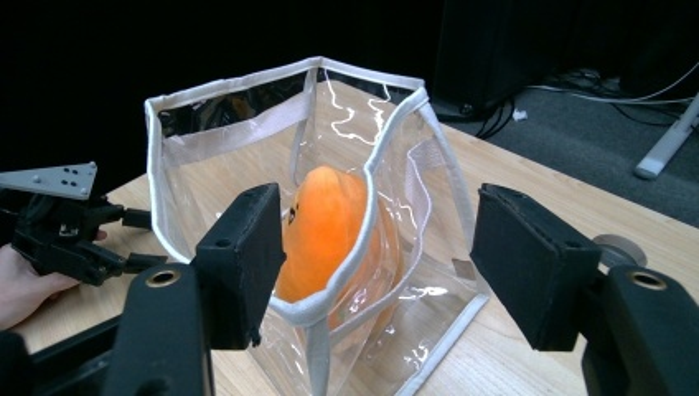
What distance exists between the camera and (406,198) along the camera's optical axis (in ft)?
0.833

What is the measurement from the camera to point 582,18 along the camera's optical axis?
1642 millimetres

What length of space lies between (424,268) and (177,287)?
0.334m

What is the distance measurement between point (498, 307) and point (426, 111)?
207 millimetres

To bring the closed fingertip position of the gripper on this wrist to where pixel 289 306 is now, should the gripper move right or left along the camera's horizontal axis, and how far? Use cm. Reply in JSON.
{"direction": "left", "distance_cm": 3.1}

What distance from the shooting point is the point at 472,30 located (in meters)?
1.333

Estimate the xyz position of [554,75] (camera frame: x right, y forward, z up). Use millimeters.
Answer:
(1056, 1823, 627)

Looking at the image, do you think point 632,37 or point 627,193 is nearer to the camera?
point 627,193

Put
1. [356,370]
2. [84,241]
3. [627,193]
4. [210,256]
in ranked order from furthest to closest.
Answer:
[627,193] → [84,241] → [356,370] → [210,256]

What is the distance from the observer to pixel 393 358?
1.024 feet

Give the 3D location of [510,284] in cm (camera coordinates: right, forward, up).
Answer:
(3.9, 8.6, -2.1)

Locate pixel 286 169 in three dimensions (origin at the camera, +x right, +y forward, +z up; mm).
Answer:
(-81, 463, 37)

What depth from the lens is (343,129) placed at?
15.41 inches

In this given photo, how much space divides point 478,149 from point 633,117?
4.862 feet

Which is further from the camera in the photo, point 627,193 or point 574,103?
point 574,103

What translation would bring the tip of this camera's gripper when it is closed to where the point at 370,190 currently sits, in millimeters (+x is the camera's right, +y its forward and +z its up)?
(2, 66, 10)

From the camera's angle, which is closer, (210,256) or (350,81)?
(210,256)

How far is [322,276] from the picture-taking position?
25.6cm

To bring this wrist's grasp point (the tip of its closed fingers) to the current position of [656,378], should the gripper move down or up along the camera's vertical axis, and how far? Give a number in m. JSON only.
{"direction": "down", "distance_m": 0.017}

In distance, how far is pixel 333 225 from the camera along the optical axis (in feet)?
0.838

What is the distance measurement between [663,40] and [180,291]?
6.627 feet

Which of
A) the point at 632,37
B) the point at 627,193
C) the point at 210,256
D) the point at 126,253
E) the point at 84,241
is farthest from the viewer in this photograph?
the point at 632,37

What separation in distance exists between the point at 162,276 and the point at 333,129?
1.119 ft

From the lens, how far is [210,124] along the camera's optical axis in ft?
1.038

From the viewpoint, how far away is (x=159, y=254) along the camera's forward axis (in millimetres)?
425

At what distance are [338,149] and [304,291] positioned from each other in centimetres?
18.5

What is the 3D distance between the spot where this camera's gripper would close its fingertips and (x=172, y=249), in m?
0.105
